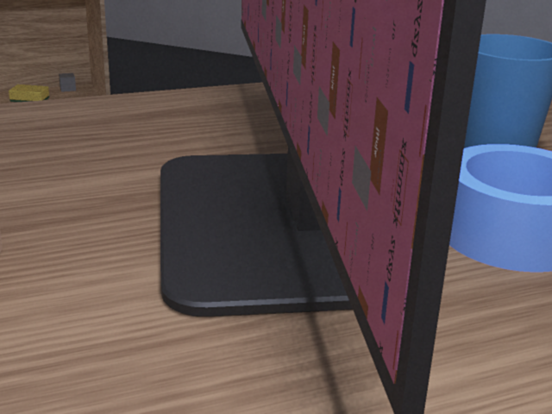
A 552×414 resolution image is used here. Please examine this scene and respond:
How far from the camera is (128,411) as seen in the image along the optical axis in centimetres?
36.6

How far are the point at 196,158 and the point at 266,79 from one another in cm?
9.1

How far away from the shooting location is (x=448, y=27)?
202 millimetres

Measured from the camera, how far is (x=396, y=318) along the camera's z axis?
10.12 inches

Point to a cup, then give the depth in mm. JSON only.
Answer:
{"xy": [512, 90], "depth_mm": 558}

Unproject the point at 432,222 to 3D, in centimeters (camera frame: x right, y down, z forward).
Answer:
(4.6, 0.5, 22.5)

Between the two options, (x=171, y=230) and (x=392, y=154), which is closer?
(x=392, y=154)

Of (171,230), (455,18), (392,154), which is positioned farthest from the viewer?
(171,230)

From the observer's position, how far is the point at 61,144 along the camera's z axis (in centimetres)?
66.4

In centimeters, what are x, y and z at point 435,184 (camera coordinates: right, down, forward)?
(4.5, -0.6, 22.0)

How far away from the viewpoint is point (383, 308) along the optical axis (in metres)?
0.273

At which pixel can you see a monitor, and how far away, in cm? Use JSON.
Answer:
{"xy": [358, 169], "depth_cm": 30.3}

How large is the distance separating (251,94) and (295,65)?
1.197 feet

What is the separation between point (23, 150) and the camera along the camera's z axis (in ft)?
2.130

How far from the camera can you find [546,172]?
550mm

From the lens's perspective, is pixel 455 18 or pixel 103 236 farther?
pixel 103 236

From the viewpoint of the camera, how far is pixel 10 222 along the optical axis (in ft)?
1.748

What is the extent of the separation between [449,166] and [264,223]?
12.23 inches

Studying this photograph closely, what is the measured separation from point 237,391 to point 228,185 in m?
0.223
